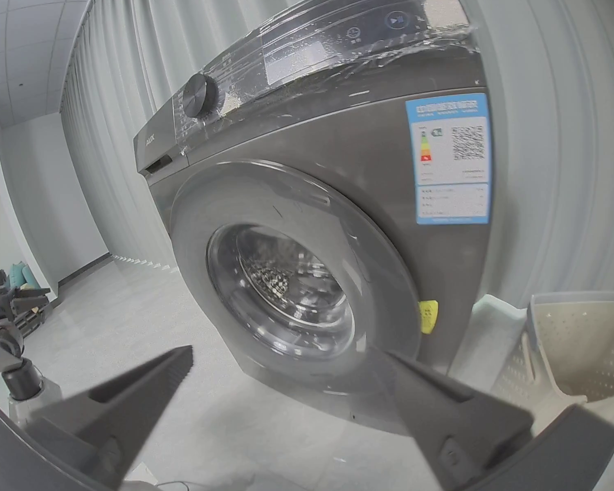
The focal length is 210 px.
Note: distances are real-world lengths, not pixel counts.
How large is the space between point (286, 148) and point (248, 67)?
10.1cm

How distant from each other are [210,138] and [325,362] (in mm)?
435

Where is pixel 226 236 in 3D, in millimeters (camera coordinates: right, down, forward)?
(-144, -15, 366)

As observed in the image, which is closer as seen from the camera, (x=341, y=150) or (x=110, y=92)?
(x=341, y=150)

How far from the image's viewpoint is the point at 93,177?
173.9 cm

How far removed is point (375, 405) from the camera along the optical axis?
15.41 inches

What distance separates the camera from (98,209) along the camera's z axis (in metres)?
2.11

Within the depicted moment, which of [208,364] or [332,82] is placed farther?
[208,364]

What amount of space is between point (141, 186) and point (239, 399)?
5.364ft

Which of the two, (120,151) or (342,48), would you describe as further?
(120,151)

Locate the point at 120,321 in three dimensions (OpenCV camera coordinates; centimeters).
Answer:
(-131.3, 56.3, 111.9)

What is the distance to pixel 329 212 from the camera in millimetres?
231

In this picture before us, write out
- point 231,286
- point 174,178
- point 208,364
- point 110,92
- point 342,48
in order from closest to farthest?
point 342,48
point 174,178
point 231,286
point 208,364
point 110,92

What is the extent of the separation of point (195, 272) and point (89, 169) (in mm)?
2936

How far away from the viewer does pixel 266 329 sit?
0.47 metres

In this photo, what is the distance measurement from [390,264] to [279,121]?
0.634 ft

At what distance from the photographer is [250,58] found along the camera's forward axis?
174 mm

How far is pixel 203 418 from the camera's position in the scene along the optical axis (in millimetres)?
544

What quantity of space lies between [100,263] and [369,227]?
13.849 ft

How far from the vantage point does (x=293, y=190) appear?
23.8 centimetres

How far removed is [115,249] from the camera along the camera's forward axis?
8.125 ft

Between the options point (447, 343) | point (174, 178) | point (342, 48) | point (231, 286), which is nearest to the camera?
point (342, 48)

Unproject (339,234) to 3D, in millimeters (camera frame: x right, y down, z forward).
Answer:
(37, -12, 241)
